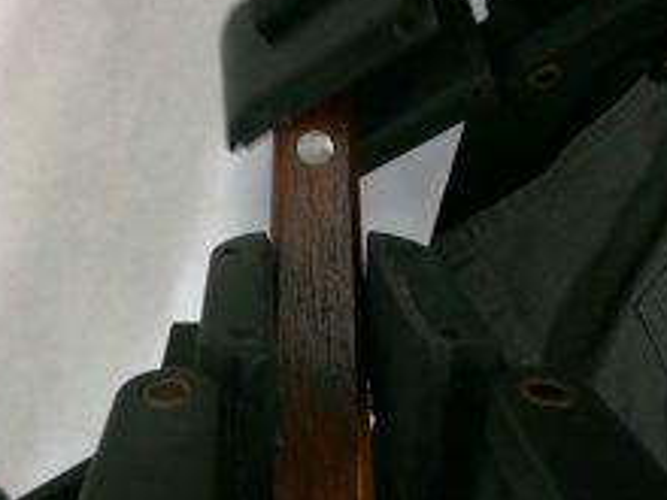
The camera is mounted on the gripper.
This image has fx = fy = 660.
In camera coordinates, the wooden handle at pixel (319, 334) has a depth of 3.6 inches.
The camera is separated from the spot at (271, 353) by 2.9 inches.
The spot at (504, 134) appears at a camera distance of 9.3 inches.
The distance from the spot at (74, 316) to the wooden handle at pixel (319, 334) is 3.1 inches.
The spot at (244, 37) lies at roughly 4.6 inches from the camera.
